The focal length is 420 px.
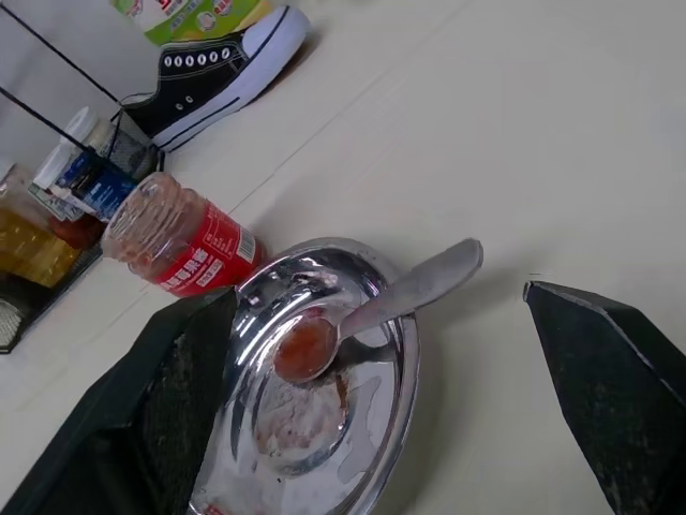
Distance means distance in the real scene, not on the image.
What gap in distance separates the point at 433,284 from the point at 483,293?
3.6cm

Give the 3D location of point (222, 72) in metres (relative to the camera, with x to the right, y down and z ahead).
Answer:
(-0.122, -0.198, 0.447)

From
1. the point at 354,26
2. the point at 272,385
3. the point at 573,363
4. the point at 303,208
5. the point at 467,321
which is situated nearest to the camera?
the point at 573,363

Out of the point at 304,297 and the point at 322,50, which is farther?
the point at 322,50

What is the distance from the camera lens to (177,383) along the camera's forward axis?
0.068m

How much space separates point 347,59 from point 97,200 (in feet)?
1.027

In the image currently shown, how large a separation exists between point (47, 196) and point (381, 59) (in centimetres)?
43.3

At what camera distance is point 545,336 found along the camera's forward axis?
0.302 feet

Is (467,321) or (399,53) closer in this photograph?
(467,321)

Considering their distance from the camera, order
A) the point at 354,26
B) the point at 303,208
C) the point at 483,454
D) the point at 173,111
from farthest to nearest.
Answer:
1. the point at 173,111
2. the point at 354,26
3. the point at 303,208
4. the point at 483,454

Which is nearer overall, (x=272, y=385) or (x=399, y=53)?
(x=272, y=385)

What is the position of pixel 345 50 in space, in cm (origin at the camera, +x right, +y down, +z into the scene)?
(0.8, -19.1, 38.6)

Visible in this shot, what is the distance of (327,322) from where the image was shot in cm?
19.5

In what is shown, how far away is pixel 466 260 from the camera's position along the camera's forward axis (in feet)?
0.420

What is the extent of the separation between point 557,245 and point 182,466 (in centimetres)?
13.9

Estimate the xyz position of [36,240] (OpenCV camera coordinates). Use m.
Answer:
(-0.384, -0.023, 0.535)

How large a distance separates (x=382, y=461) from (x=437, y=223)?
0.357ft

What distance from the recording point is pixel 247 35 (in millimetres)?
426

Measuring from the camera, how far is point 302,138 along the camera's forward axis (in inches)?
13.47

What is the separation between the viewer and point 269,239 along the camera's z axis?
28.5 centimetres

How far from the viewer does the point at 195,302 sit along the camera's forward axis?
8.4 cm

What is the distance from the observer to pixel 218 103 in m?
0.478

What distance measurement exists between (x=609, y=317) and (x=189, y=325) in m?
0.073
